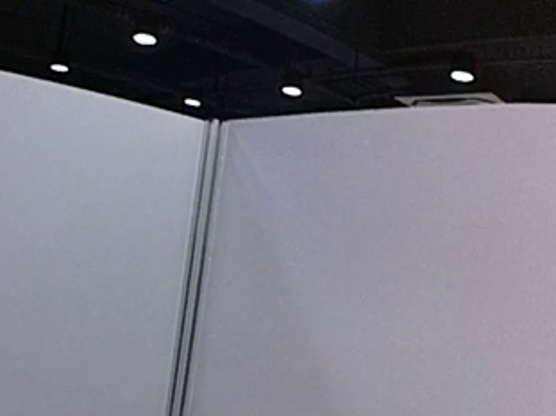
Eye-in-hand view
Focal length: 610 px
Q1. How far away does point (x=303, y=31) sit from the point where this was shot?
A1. About 380.1 centimeters.

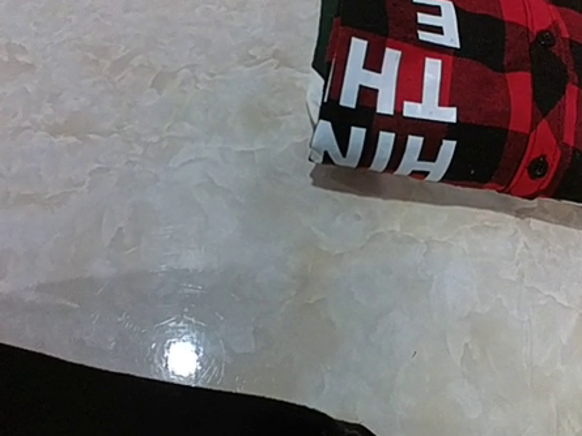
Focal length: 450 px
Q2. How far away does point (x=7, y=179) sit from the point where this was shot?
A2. About 24.1 centimeters.

